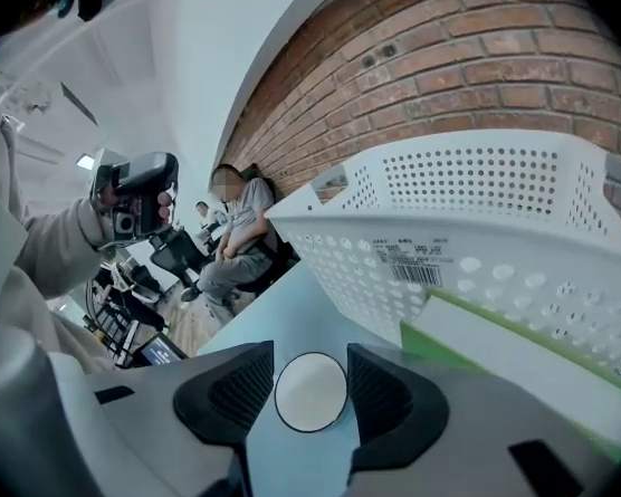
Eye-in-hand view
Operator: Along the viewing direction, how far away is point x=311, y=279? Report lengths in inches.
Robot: 16.5 inches
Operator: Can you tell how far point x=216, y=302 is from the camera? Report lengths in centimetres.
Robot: 102.5 centimetres
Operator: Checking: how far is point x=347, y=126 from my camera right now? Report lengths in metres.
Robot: 0.567 metres
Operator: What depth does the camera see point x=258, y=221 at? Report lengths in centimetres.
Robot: 107.8 centimetres
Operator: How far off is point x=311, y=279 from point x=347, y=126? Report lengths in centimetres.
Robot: 58.2 centimetres
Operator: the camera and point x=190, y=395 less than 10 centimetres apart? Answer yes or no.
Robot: Yes
